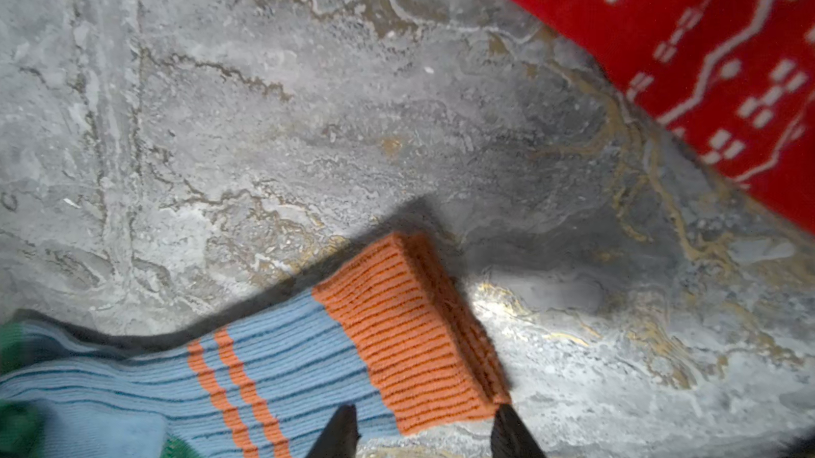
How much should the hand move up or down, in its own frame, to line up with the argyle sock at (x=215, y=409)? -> 0.069 m down
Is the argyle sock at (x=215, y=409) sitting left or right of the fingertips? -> Left
